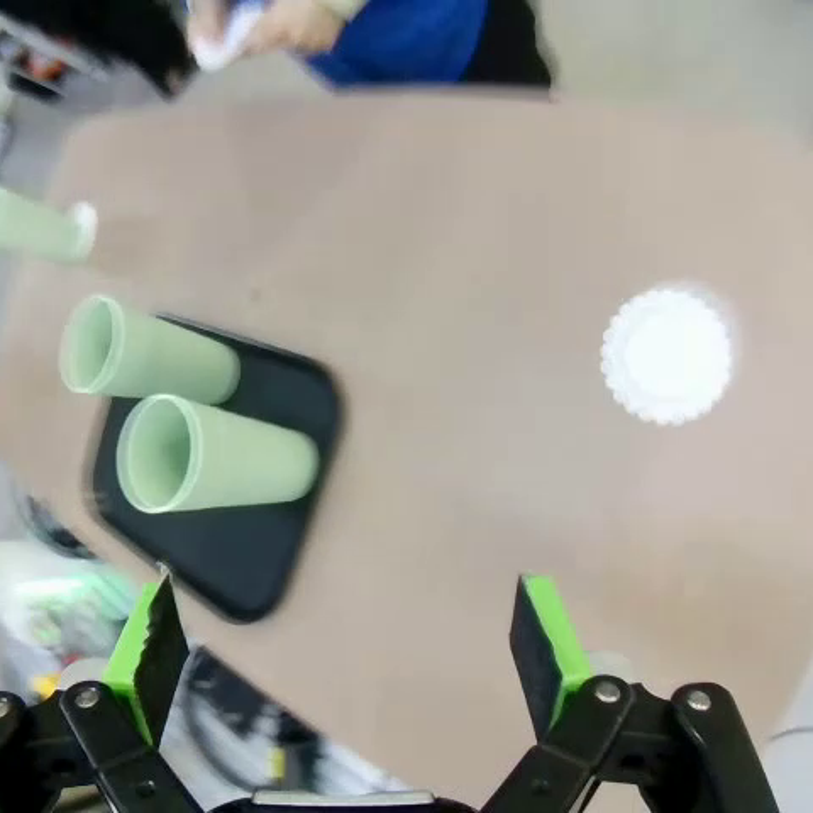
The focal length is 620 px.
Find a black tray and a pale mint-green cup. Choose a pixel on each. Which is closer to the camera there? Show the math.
Black tray: pixel (232, 554), depth ≈ 59.0 cm
Pale mint-green cup: pixel (270, 456), depth ≈ 49.1 cm
Depths: 49.1 < 59.0
Closer: pale mint-green cup
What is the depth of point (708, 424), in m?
0.38
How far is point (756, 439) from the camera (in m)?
0.35
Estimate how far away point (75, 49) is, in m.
2.41
